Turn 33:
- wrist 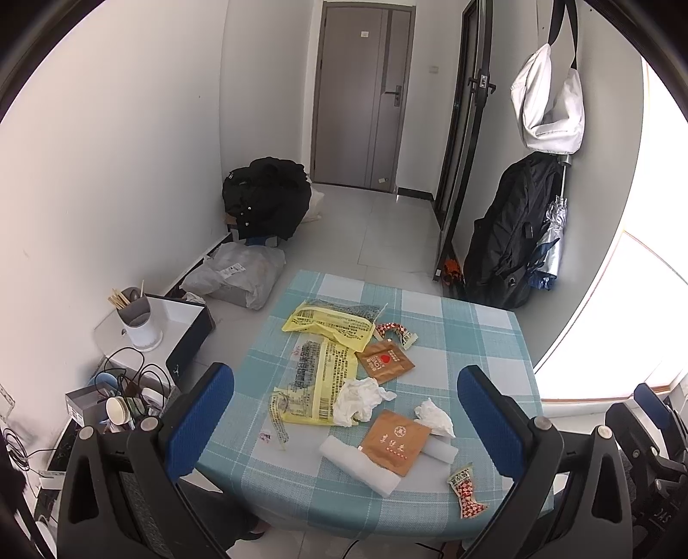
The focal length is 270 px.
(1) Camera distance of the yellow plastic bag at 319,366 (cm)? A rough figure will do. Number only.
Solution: 32
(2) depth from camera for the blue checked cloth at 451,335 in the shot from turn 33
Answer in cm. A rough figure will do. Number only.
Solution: 40
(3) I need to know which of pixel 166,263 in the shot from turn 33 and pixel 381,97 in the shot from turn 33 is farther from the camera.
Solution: pixel 381,97 in the shot from turn 33
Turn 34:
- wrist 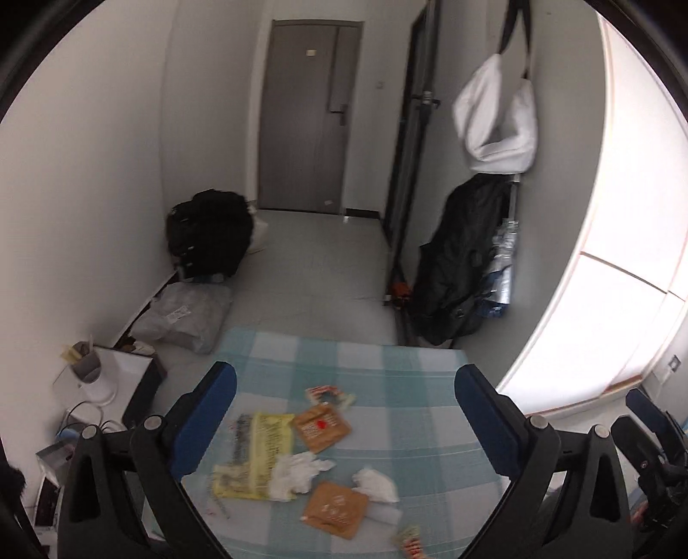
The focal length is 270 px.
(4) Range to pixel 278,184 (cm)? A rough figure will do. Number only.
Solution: 237
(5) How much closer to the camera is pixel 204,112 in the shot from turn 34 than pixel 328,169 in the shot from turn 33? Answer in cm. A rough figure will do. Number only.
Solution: 127
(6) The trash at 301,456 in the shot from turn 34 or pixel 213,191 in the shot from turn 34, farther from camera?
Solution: pixel 213,191 in the shot from turn 34
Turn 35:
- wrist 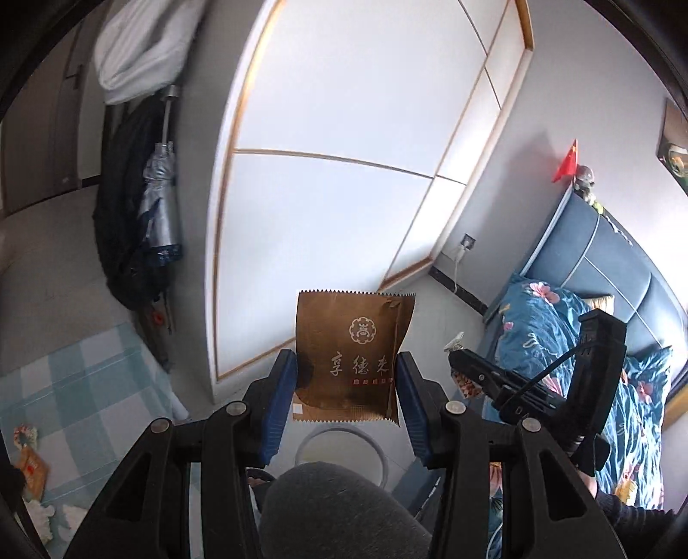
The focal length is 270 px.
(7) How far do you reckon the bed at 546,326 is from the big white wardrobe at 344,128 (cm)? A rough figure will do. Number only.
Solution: 78
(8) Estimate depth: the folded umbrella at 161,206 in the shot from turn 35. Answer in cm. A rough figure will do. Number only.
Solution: 36
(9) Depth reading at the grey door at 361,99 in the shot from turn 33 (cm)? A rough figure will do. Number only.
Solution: 195
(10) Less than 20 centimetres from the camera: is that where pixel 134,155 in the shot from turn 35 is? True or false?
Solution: false
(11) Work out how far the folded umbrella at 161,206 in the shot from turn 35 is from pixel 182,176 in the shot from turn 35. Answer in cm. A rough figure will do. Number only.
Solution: 6
